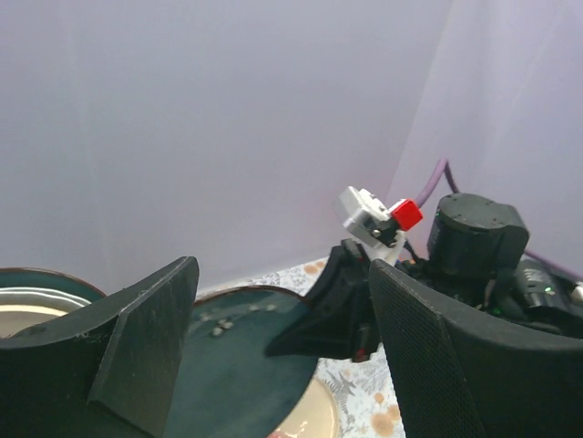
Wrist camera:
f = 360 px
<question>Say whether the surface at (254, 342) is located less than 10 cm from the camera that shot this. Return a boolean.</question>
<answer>false</answer>
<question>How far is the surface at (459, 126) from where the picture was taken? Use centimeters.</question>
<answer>88.5 cm</answer>
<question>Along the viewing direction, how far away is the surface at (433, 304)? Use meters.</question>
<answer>0.093 m</answer>
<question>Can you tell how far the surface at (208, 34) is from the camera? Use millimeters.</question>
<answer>614 mm</answer>
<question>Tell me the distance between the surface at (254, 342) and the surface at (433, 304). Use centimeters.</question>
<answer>25.2 cm</answer>
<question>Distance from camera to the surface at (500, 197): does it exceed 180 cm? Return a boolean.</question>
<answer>false</answer>
